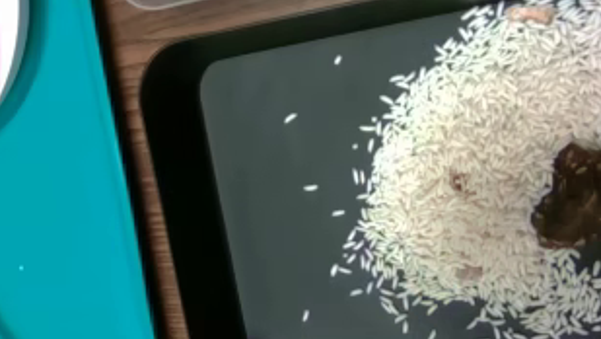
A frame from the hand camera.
| point (x=314, y=59) depth estimate (cm) | 28.7 |
| distance between point (x=337, y=174) and point (x=288, y=98) (cm) | 4.1 |
| point (x=337, y=174) depth estimate (cm) | 29.4 |
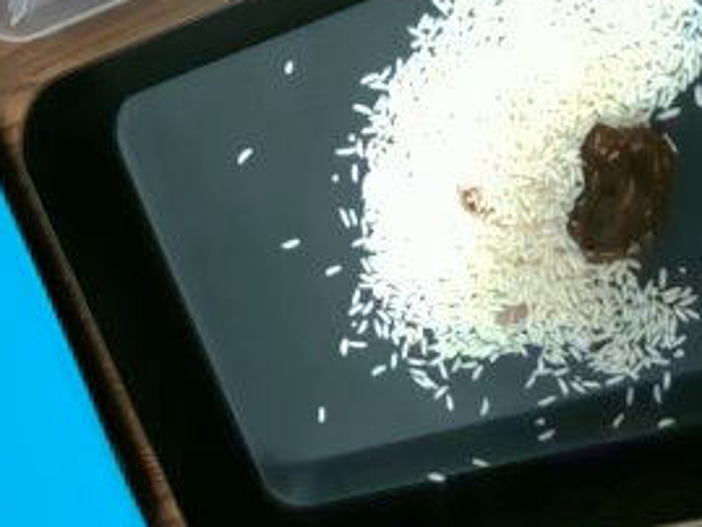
| point (x=671, y=108) depth estimate (cm) | 25.2 |
| distance between point (x=671, y=108) and point (x=194, y=444) (cm) | 20.0 |
| point (x=155, y=523) depth estimate (cm) | 34.5 |
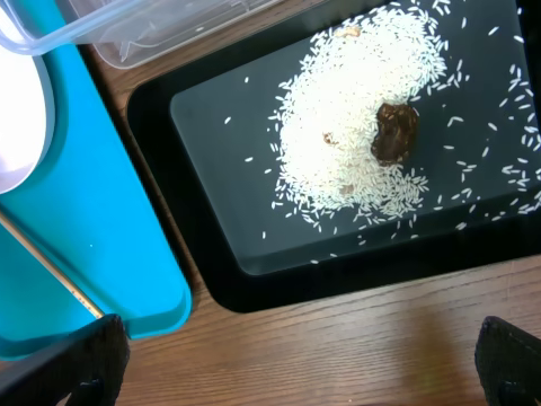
| point (x=427, y=113) depth estimate (cm) | 24.1 |
| distance between point (x=404, y=331) and point (x=427, y=113) (cm) | 18.3 |
| point (x=265, y=80) depth estimate (cm) | 26.4 |
